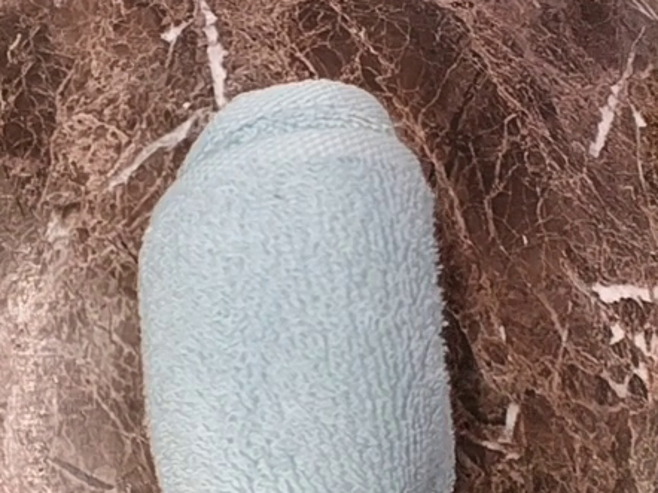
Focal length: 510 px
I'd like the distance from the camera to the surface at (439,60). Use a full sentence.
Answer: From where the picture was taken, the surface at (439,60) is about 6.9 inches away.
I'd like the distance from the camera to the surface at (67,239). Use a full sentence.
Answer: From where the picture was taken, the surface at (67,239) is about 5.1 inches away.
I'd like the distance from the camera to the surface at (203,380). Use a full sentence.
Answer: From where the picture was taken, the surface at (203,380) is about 2.7 inches away.
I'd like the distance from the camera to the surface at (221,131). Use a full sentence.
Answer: From where the picture was taken, the surface at (221,131) is about 3.4 inches away.
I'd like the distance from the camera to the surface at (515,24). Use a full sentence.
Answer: From where the picture was taken, the surface at (515,24) is about 7.6 inches away.
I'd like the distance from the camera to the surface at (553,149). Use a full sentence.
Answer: From where the picture was taken, the surface at (553,149) is about 6.6 inches away.
